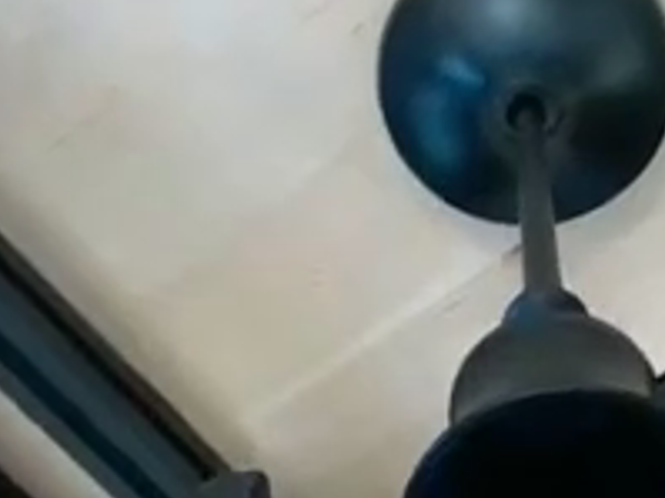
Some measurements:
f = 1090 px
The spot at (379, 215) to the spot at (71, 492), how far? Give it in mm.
128 mm

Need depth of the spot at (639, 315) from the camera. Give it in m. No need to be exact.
0.28 m

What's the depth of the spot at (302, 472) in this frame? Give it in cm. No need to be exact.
32 cm

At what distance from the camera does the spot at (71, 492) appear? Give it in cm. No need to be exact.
33 cm

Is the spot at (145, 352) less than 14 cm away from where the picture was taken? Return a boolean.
false

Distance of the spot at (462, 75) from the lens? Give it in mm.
248 mm

